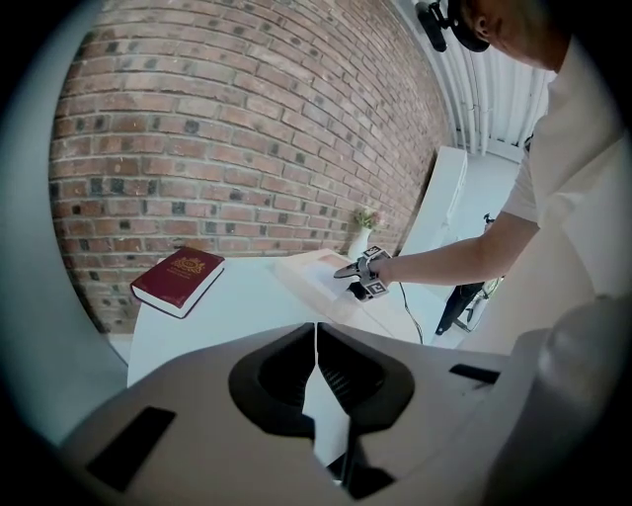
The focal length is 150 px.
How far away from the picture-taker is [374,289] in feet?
1.373

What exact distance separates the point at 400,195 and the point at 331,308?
1.139 meters

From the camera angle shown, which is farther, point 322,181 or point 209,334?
point 322,181

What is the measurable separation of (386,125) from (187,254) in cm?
113.8

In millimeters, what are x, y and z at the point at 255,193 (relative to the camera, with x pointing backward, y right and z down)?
(-484, -223, -208)

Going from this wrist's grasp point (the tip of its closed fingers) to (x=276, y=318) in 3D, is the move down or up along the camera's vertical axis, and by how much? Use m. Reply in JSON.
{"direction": "down", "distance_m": 0.119}

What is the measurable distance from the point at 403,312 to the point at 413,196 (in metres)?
1.235

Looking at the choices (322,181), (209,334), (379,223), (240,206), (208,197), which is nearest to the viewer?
(209,334)

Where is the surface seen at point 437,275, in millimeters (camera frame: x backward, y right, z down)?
(-292, 278, 54)

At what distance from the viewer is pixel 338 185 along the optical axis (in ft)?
2.254

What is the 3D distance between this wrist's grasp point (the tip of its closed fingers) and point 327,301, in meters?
0.310

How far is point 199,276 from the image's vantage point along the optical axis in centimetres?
32.8

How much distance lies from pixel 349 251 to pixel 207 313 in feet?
2.592

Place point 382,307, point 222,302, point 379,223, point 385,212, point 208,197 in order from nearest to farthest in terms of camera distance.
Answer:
point 222,302, point 208,197, point 382,307, point 379,223, point 385,212

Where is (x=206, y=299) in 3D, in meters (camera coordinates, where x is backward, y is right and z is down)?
(-0.325, -0.290, 0.125)

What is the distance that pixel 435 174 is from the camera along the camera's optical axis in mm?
1179

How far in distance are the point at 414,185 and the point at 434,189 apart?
0.878 ft

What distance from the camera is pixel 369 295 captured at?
449 mm

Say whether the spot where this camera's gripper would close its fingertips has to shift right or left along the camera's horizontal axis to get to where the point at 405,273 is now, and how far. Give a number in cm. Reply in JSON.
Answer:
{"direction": "right", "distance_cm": 22.2}

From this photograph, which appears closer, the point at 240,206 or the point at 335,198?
the point at 240,206

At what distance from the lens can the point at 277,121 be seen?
40.0 cm

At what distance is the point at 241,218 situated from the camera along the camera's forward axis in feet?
1.631

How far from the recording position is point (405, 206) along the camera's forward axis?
1252 millimetres

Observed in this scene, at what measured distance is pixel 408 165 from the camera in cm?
98.8

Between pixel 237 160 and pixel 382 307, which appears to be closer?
pixel 237 160

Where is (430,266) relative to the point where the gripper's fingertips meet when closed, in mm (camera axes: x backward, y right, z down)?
(-196, 257, -19)

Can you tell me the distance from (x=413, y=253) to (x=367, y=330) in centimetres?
134.8
